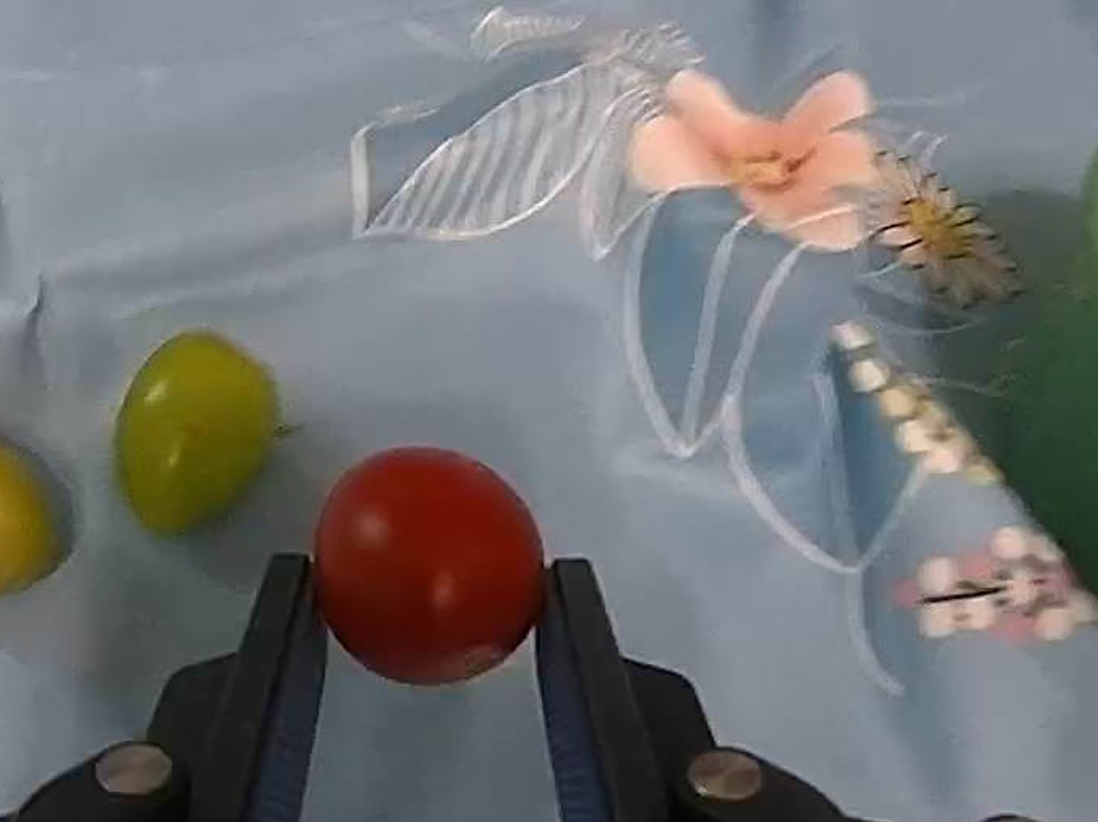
### Which piece, left or right, would the oval fruit @ column 196, row 426 land in if the picture were sliced top to bottom at a point between the oval fruit @ column 196, row 426 and the red tomato @ column 426, row 548?
left

### To get the oval fruit @ column 196, row 426 sliding away from the red tomato @ column 426, row 548, which side of it do I hit, left or right, camera view?
right

